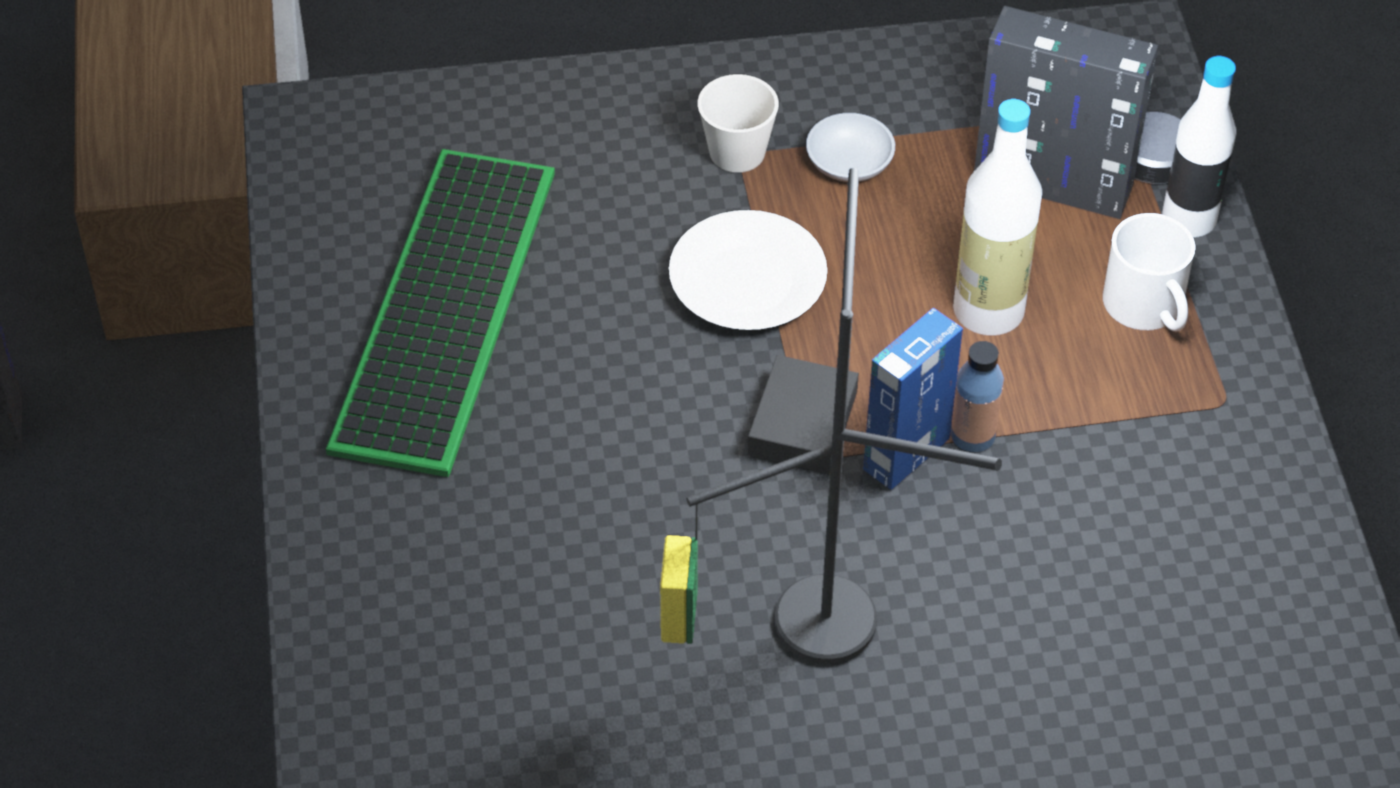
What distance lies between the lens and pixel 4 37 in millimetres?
4550

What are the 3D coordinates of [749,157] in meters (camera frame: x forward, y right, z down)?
(3.123, 0.055, -0.262)

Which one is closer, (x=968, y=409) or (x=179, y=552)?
(x=968, y=409)

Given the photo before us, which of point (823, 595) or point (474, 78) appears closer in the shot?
point (823, 595)

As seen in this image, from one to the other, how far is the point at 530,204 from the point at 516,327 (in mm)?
163

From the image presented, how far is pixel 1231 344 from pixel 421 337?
0.859 metres

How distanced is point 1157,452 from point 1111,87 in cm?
38.8

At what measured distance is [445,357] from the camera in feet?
9.712

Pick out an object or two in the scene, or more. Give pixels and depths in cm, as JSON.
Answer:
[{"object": "bottle", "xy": [1203, 153], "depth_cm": 298.7}]

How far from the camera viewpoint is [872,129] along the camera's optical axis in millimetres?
3162

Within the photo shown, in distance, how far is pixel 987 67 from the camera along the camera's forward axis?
9.842ft

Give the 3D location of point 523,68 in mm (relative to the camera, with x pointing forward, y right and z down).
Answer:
(3248, -204, -375)

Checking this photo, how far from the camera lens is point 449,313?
2994 millimetres

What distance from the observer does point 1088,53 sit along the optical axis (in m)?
2.953

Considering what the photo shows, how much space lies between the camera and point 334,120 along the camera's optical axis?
319.5cm

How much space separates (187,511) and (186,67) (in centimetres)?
65.8

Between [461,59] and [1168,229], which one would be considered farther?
[461,59]

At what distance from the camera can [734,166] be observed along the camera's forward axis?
3135mm
